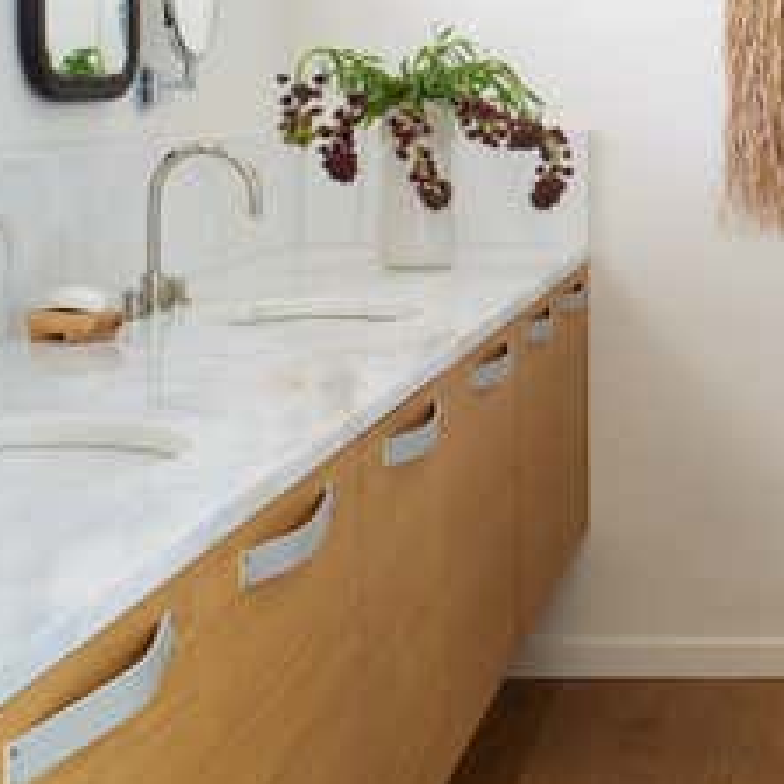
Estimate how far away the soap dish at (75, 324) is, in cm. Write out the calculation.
Edges: (27, 321), (123, 325)
Real span ≈ 12.2 cm
Span in pixels = √((123 − 27)² + (325 − 321)²) = 96 px
Focal length ≈ 1980 px
Distance = focal length × real span / span in pixels = 1980 × 12.2 / 96 = 251.6 cm
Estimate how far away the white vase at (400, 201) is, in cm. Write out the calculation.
Edges: (413, 111), (417, 271)
Real span ≈ 28.4 cm
Span in pixels = √((417 − 413)² + (271 − 111)²) = 160 px
Distance = focal length × real span / span in pixels = 1980 × 28.4 / 160 = 351.4 cm
